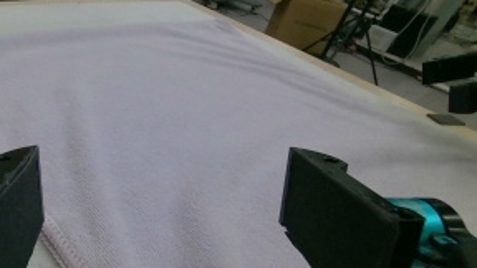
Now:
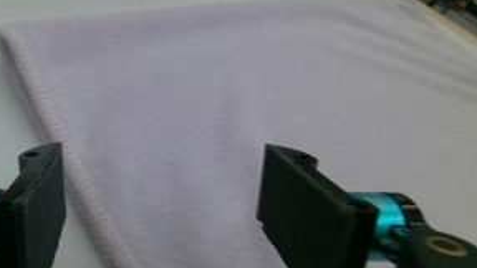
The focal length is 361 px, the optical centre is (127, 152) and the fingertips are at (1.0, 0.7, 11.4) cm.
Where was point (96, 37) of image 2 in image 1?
out of view
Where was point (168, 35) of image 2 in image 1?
[31, 46]
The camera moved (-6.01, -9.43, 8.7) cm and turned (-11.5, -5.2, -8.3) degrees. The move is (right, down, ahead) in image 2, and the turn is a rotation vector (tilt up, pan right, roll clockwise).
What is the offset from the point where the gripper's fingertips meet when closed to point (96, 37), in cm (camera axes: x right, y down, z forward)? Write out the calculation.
Same point in image 1: out of view, so can't triangulate
Depth ≈ 19.9 cm
Right of the camera = (x − centre x) × depth / focal length = (96 − 127) × 19.9 / 361 = -1.7 cm
Down from the camera = (y − centre y) × depth / focal length = (37 − 152) × 19.9 / 361 = -6.3 cm
From the fingertips = (right, down, depth) − fingertips = (-1.7, -6.3, 19.9) − (1.0, 0.7, 11.4) = (-2.7, -7.0, 8.5) cm
Between the fingers? no
